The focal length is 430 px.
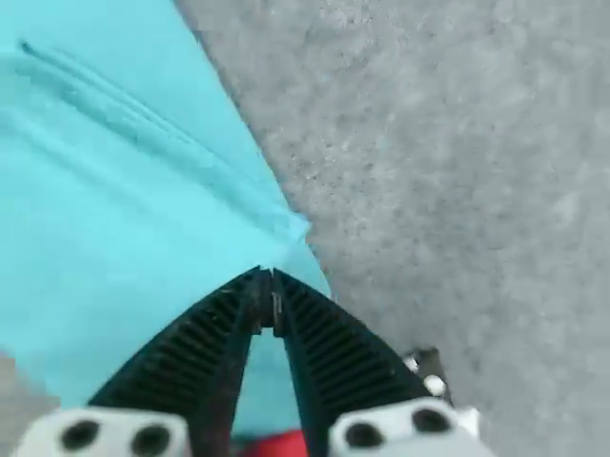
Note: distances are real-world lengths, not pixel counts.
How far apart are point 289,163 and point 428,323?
0.353ft

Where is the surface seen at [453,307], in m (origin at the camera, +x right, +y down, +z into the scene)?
(0.075, 0.042, 0.211)

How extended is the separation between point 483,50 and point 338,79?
60 millimetres

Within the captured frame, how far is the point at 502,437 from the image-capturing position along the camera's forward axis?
253mm

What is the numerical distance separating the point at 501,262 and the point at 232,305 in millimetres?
148

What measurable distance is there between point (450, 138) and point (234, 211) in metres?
0.09

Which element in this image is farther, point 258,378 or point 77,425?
point 258,378

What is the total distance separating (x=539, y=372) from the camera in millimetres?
241

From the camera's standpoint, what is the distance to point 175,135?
0.511 feet

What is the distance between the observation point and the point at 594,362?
0.811 feet

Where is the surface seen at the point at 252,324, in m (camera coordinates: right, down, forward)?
(-0.013, 0.028, 0.119)

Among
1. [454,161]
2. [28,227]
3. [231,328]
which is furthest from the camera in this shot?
[454,161]

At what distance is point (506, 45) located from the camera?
17.1cm

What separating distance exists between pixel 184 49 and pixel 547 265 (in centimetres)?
19.3

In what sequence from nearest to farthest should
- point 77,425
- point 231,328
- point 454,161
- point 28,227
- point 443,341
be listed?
point 77,425 → point 231,328 → point 28,227 → point 454,161 → point 443,341

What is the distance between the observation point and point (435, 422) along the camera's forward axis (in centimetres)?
8.0

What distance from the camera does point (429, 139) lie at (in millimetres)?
178

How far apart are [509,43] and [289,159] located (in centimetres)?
9.8

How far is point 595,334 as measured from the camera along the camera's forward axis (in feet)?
0.79

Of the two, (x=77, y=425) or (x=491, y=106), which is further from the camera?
(x=491, y=106)

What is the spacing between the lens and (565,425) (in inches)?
10.31

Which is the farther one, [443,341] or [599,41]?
[443,341]

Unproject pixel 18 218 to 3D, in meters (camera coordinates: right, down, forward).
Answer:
(-0.099, -0.001, 0.153)
